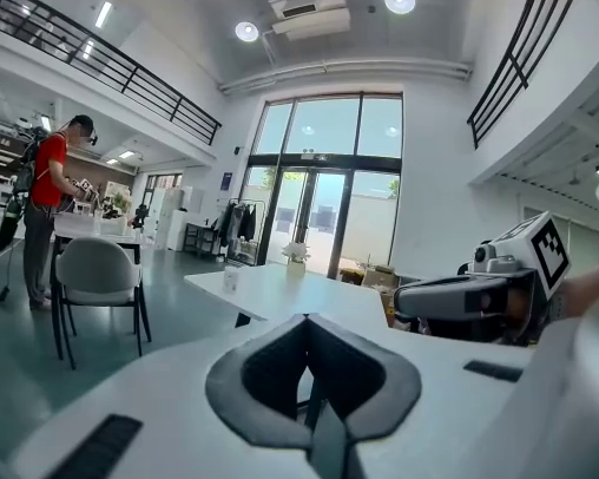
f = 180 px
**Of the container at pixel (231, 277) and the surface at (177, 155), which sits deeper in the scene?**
I'd go with the surface at (177, 155).

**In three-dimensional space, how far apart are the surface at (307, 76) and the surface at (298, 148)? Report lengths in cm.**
Best guess: 206.7cm.

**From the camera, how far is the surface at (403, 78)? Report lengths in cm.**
272.0cm.

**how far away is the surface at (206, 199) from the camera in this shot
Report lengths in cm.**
Looks like 435.6cm.

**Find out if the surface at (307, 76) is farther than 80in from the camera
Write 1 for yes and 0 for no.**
1

